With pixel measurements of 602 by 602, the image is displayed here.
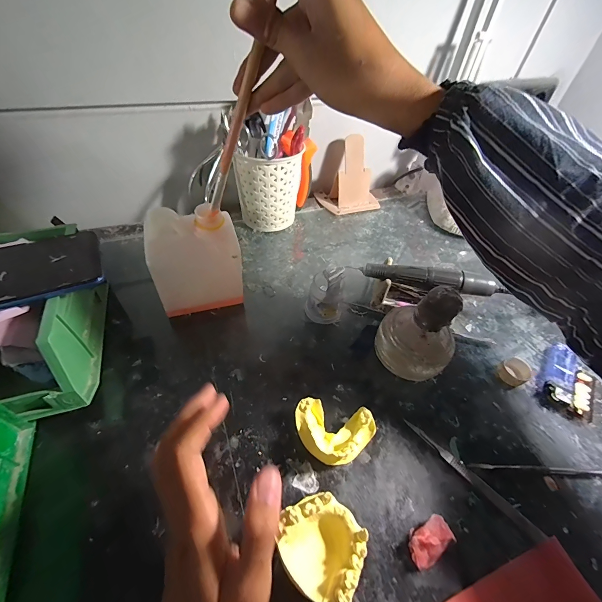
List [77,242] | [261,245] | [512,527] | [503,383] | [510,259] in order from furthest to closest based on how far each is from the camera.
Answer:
[261,245] → [503,383] → [77,242] → [512,527] → [510,259]

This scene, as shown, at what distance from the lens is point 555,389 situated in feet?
1.029

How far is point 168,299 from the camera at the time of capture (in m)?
0.317

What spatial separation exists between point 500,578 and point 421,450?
3.72 inches

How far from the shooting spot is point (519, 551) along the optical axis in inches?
9.17

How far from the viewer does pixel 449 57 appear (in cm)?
46.2

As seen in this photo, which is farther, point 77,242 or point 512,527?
point 77,242

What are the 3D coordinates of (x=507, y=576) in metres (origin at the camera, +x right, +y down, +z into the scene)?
(0.153, 0.203, 0.225)

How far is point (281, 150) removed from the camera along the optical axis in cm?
43.1

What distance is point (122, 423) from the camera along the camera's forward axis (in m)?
0.277

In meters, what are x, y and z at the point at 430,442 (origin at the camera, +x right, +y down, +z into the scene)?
(0.119, 0.130, 0.281)

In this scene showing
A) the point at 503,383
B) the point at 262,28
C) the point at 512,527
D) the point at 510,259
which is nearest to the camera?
the point at 262,28

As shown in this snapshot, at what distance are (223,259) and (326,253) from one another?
7.31 inches

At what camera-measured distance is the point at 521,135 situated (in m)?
0.175

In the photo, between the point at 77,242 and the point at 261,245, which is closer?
the point at 77,242

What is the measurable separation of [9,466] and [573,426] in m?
0.499

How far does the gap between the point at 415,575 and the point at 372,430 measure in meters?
0.100

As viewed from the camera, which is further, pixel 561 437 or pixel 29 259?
pixel 561 437

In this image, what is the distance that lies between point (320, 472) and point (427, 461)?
9.7 cm

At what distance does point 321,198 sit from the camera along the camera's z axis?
1.777 feet

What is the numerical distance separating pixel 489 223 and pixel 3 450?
1.270 feet

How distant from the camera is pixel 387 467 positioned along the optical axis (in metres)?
0.267

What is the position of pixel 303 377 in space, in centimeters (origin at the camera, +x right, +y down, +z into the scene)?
(0.3, 7.9, 31.7)
